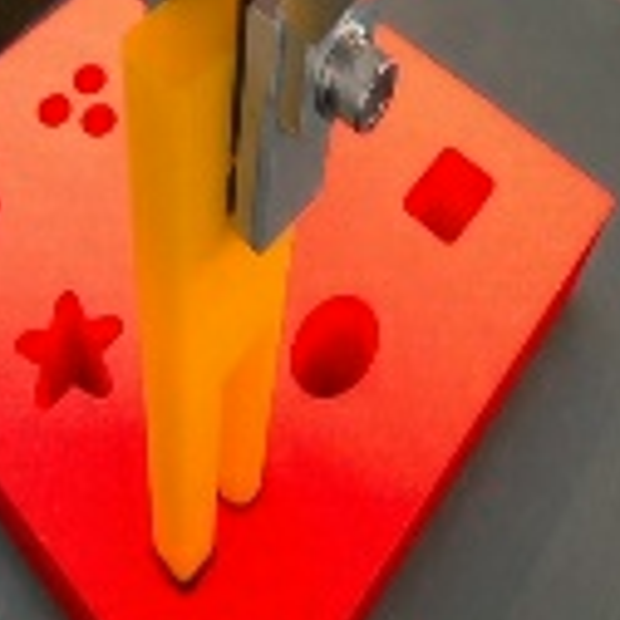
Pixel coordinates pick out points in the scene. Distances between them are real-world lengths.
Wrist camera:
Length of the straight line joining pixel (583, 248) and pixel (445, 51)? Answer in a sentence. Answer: They're about 6.0 inches apart.
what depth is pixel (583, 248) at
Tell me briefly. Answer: Somewhere near 12.4 inches.
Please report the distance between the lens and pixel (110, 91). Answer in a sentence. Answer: That's 12.8 inches.
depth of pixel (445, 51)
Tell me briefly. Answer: Close to 17.1 inches.
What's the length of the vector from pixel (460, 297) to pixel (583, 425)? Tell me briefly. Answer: Somewhere around 3.2 inches.
